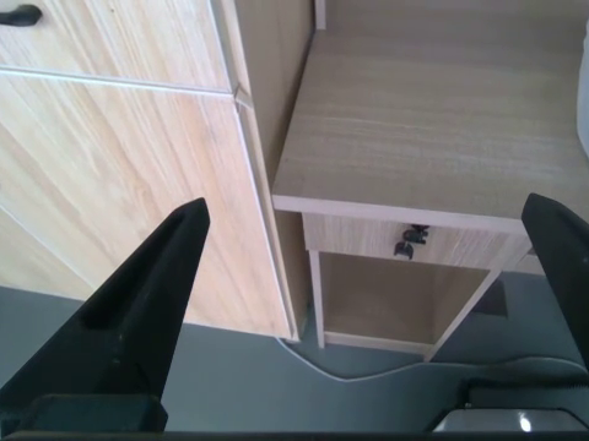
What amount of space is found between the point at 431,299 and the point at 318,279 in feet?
1.362

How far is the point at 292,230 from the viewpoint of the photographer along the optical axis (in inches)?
26.22

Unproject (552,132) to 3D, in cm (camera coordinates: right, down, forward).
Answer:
(32.0, -10.9, 47.8)

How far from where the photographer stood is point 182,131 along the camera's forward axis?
1.434 ft

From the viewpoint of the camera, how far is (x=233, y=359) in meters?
1.044

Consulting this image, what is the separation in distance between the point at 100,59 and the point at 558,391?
1.155m

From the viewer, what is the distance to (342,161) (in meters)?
0.466

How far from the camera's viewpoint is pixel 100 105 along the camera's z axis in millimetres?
431

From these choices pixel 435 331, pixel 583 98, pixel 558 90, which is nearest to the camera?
pixel 583 98

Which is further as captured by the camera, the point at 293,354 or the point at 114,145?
the point at 293,354

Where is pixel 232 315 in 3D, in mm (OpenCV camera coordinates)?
(-133, 210, 898)

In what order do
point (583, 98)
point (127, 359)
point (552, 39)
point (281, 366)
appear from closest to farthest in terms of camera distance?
point (127, 359) < point (583, 98) < point (552, 39) < point (281, 366)

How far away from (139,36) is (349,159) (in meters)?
0.240

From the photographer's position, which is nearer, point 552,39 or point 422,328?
point 552,39

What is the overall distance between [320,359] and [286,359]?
8.8 cm

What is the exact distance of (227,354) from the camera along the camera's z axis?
1050 mm

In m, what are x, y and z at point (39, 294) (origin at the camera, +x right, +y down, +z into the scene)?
(-0.711, 0.210, 1.189)

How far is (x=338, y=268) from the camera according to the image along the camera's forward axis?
3.318ft

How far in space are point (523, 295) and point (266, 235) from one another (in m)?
0.863

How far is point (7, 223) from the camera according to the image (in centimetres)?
74.0

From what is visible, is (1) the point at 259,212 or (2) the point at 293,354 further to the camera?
(2) the point at 293,354

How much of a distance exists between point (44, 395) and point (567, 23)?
0.791m

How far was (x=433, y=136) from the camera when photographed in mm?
482
